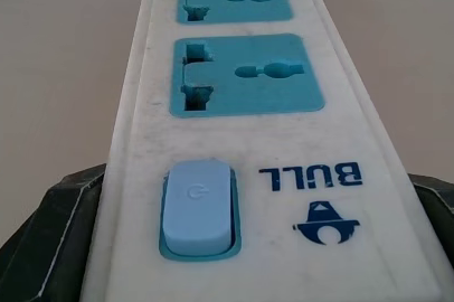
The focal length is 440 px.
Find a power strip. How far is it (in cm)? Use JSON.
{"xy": [245, 105], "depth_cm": 9.3}
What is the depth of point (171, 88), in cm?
9.8
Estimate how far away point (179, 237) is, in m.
0.066
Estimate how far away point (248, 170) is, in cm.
7.9
